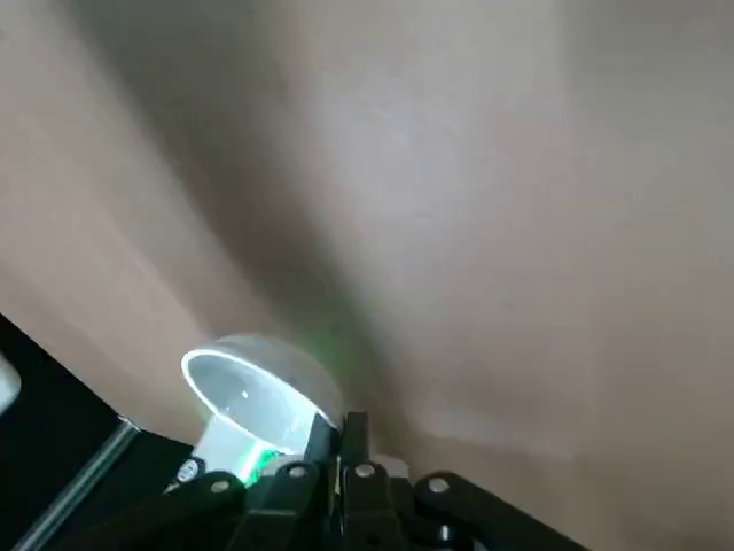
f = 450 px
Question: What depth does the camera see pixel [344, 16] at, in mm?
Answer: Roughly 261mm.

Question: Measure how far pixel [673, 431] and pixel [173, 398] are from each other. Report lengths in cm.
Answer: approx 86.3cm

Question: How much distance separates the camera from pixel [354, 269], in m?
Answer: Close to 0.408m.

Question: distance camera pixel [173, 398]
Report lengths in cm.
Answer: Somewhere near 91.5cm.

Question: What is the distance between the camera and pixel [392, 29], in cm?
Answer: That's 25.5cm.

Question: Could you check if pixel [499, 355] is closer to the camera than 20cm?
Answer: no

